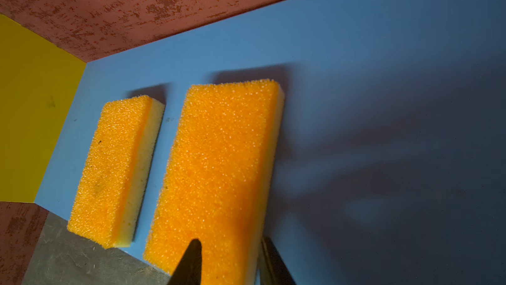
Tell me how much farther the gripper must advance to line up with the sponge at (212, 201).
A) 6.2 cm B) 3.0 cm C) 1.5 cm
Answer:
B) 3.0 cm
